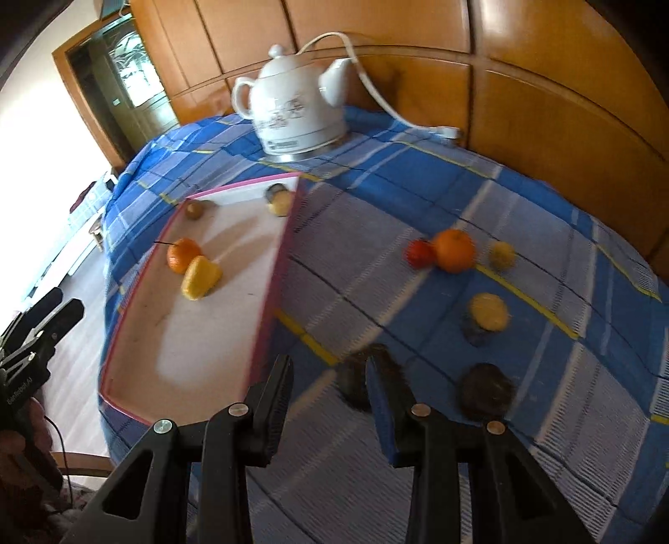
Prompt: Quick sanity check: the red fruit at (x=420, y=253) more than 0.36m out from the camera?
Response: no

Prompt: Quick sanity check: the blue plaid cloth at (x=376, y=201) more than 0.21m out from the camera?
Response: yes

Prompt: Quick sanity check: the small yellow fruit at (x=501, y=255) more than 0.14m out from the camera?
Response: yes

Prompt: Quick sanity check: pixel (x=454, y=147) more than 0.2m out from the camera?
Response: yes

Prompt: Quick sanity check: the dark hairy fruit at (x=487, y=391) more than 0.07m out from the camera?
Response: yes

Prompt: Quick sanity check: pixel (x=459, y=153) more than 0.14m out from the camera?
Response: yes

